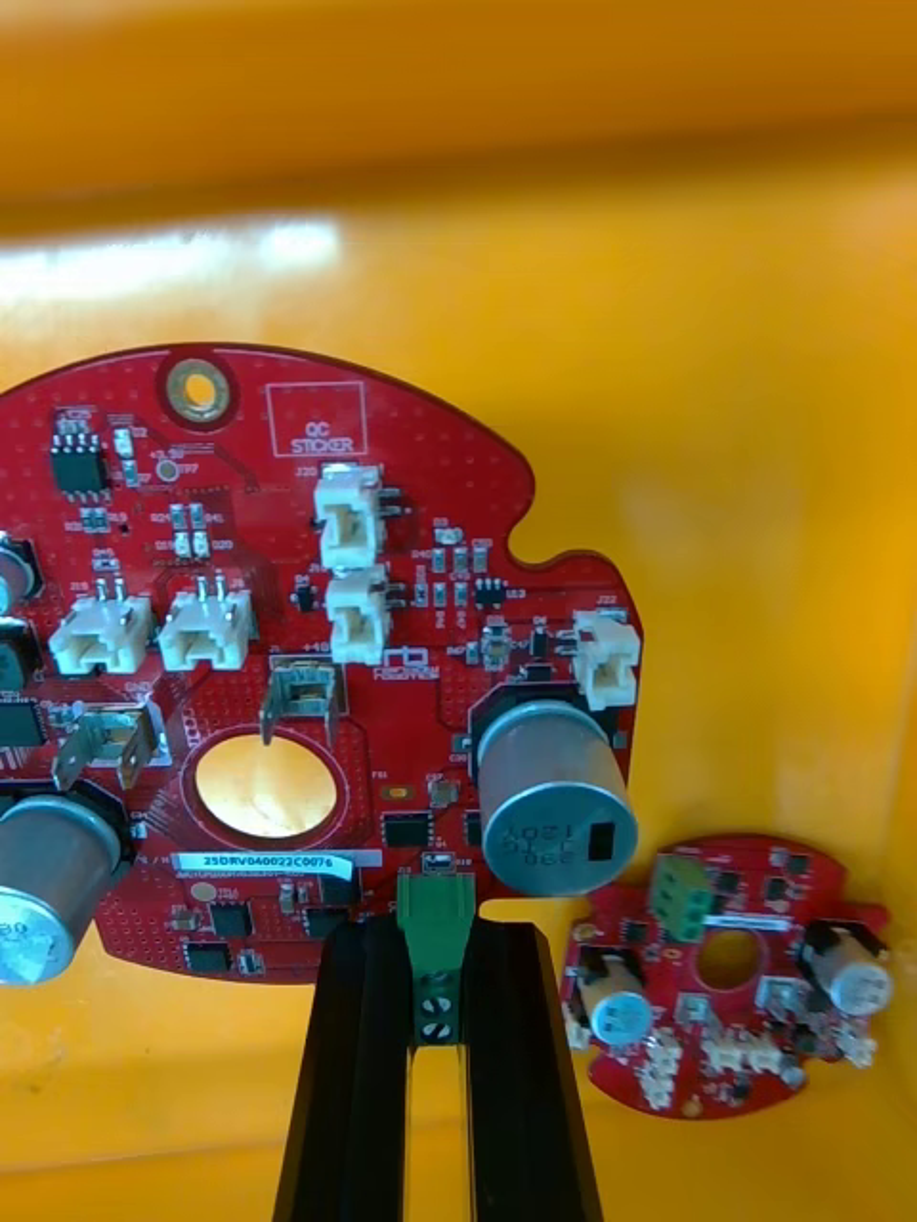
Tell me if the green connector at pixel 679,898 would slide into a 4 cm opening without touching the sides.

yes

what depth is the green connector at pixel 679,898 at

From the viewpoint of this photo, the green connector at pixel 679,898 is 18.8 cm away.

